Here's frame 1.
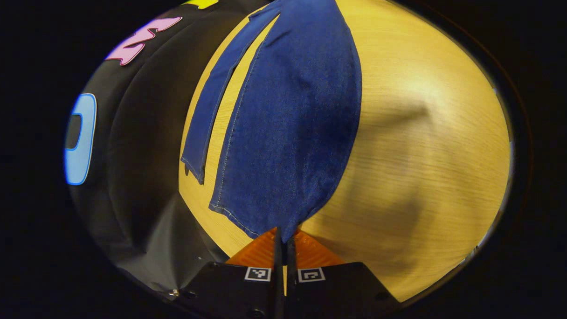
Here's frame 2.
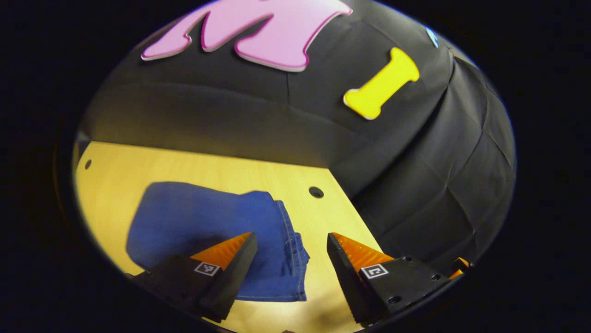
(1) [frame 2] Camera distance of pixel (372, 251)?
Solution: about 91 millimeters
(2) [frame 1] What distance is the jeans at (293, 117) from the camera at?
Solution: about 132 millimeters
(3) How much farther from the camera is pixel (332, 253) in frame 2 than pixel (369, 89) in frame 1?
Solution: 23 millimeters
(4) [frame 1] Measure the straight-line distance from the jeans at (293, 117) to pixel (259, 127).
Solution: about 48 millimeters
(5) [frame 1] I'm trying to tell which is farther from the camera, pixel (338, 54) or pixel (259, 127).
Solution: pixel (259, 127)
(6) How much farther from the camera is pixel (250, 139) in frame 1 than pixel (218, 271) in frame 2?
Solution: 111 millimeters
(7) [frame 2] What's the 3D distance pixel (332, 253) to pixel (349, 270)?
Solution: about 44 millimeters
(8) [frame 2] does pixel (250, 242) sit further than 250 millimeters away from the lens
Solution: nope
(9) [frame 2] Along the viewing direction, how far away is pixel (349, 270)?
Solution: about 73 millimeters
